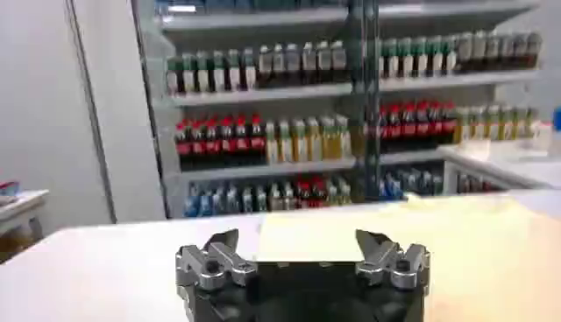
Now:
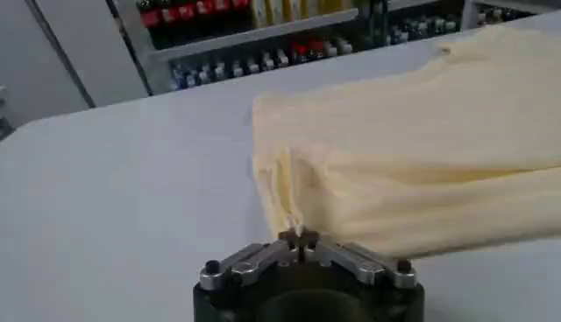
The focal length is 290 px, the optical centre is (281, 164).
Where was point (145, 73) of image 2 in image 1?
[166, 190]
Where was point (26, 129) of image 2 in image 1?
[58, 236]
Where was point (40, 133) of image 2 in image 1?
[68, 241]
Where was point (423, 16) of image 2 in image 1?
[414, 169]
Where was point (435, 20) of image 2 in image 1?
[424, 174]
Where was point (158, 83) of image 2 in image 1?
[175, 199]
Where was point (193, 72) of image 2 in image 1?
[208, 192]
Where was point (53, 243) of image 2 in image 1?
out of view
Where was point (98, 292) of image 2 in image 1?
out of view
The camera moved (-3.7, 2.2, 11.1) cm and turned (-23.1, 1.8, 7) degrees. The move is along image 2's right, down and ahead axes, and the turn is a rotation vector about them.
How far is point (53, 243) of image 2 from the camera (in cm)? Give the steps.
Same point in image 1: out of view, so can't triangulate
Depth by eye ≈ 27.4 cm
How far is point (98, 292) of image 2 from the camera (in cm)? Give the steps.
Same point in image 1: out of view, so can't triangulate
Depth by eye ≈ 22.1 cm
